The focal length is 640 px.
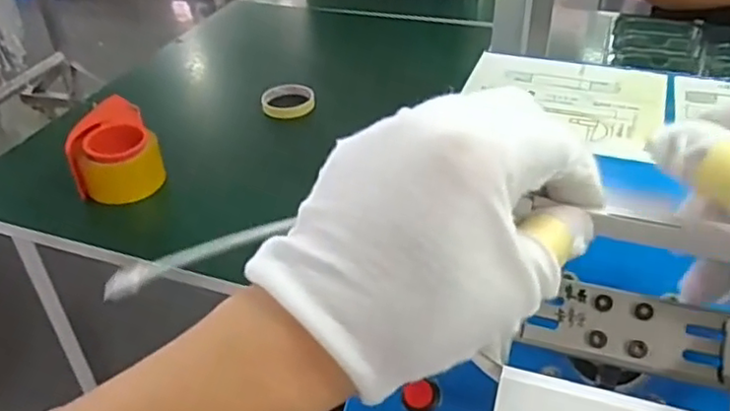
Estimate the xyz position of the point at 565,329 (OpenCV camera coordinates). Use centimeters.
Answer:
(8.1, 5.0, 26.0)

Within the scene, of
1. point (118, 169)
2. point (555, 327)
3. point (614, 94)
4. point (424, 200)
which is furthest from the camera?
point (118, 169)

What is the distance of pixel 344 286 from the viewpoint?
7.12 inches

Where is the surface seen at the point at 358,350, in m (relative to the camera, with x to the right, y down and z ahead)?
(-0.002, 0.041, 0.182)

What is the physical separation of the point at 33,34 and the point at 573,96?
8.407ft

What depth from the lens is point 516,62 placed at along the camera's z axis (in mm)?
460

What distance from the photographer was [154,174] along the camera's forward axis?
85.8cm

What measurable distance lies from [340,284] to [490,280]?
1.73 inches

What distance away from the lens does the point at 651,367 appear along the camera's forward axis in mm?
248

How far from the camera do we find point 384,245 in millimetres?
181

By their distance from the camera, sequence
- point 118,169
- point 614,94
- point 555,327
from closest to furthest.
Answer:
point 555,327 < point 614,94 < point 118,169

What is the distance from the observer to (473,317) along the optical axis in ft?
0.620

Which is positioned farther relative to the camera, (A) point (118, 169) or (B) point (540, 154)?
(A) point (118, 169)

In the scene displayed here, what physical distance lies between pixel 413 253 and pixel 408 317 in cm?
1.8

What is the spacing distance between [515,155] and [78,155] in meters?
0.752

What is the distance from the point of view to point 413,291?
180mm

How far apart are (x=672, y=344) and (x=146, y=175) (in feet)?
2.404

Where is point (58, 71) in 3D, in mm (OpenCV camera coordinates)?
(-1152, -504, 2406)

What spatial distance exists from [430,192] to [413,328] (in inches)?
1.53

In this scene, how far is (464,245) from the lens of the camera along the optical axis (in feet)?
0.597

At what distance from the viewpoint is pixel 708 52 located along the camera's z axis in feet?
3.603

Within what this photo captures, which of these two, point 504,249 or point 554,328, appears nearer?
point 504,249

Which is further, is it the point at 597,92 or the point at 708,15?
the point at 708,15
